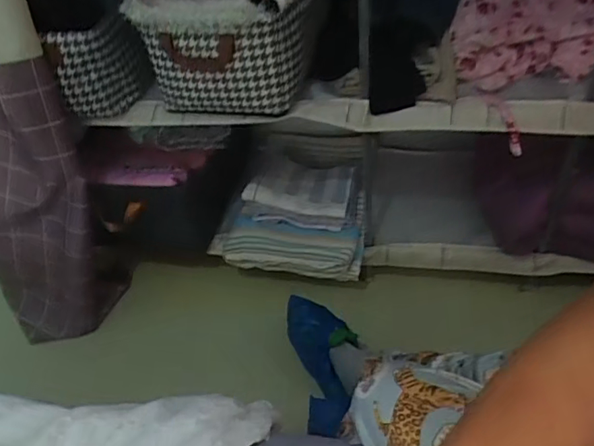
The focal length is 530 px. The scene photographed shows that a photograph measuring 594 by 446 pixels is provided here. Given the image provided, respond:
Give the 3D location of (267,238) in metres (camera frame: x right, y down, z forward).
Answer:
(-0.073, 0.038, 1.309)

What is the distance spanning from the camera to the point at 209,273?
4.903 ft

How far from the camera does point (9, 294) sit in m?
1.275

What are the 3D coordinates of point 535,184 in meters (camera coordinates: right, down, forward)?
(0.499, -0.081, 1.102)

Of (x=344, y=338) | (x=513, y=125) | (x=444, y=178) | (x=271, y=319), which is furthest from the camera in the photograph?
(x=271, y=319)

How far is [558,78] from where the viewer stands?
3.567ft

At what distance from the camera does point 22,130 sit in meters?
0.985

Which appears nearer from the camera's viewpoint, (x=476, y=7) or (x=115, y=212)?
(x=476, y=7)

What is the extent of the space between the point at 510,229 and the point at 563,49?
391 mm

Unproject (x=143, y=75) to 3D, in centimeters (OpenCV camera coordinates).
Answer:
(-30.1, -28.9, 102.9)

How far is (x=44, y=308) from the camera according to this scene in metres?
1.267

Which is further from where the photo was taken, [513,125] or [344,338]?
[344,338]

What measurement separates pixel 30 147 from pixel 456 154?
1109 mm

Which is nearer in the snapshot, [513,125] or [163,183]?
[513,125]

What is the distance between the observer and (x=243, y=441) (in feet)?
1.924

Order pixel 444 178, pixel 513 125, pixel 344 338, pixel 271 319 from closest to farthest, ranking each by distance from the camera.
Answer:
pixel 513 125, pixel 344 338, pixel 444 178, pixel 271 319

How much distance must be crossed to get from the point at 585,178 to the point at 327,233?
572mm

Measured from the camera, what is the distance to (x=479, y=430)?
1.252 feet

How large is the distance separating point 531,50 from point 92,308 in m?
1.150

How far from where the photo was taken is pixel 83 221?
110.1cm

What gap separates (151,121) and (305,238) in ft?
1.485

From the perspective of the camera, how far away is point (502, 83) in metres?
1.101

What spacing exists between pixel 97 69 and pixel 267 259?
56.4cm
